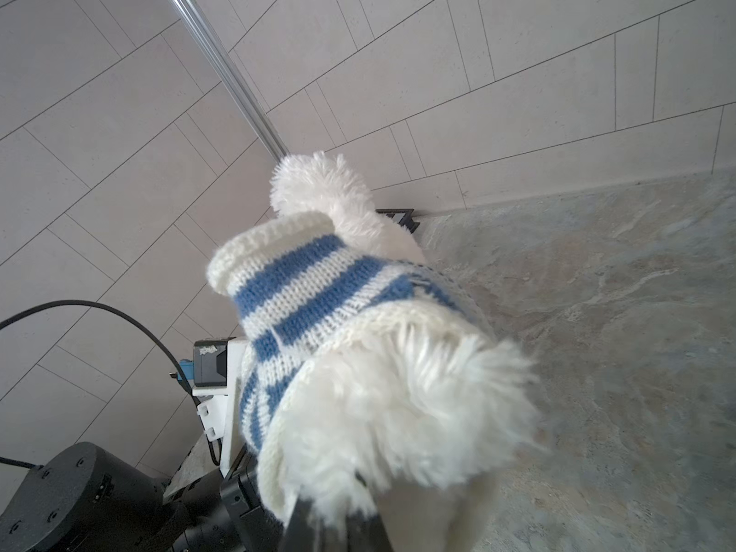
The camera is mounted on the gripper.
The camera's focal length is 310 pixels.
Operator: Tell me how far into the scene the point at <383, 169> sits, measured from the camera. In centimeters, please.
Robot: 73.2
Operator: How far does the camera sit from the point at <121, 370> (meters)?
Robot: 0.547
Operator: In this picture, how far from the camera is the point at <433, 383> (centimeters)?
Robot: 7.2
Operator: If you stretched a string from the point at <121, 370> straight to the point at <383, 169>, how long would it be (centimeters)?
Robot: 67.8
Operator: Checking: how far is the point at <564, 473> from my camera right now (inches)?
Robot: 12.7
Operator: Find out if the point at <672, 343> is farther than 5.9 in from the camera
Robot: Yes
